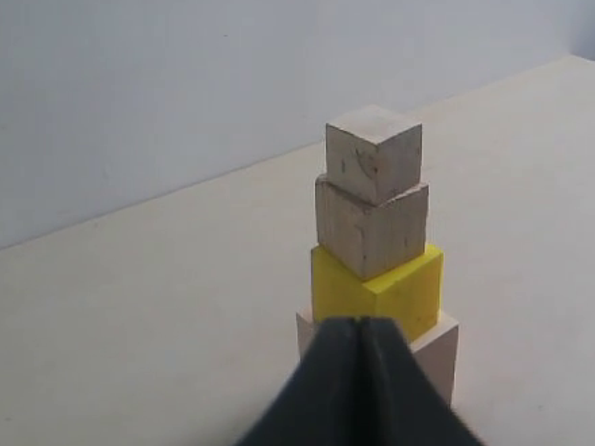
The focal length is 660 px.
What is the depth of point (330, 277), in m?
0.413
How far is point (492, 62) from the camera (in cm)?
101.9
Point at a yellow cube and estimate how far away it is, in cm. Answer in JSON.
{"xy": [406, 293], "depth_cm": 40.3}
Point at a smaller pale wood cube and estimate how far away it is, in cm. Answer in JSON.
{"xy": [373, 142], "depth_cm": 35.1}
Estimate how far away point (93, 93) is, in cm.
65.7
